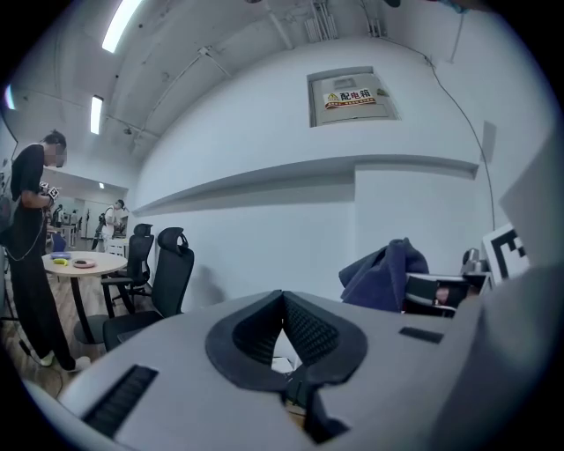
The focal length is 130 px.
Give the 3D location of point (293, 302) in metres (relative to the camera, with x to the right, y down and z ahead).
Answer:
(0.008, 0.056, 0.088)

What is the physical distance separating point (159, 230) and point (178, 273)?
1409mm

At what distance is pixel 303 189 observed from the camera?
2.360 ft

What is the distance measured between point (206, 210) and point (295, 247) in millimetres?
835

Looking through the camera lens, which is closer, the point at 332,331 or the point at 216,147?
the point at 332,331

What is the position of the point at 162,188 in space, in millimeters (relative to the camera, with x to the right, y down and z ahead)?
(-1437, -439, 1256)

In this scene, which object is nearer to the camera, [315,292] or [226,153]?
[315,292]

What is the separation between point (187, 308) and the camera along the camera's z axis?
110.1cm

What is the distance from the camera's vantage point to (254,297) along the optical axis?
9.4 centimetres

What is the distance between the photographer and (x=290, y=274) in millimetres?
708

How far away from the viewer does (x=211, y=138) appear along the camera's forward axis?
0.909 metres

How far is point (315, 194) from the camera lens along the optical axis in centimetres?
68.9

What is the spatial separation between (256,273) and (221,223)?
46.6 centimetres

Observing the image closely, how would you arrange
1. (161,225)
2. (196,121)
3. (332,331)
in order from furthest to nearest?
(161,225) > (196,121) > (332,331)

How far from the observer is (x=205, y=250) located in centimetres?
101.3

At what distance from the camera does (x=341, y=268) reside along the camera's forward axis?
0.605 meters

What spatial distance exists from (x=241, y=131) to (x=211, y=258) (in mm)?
960
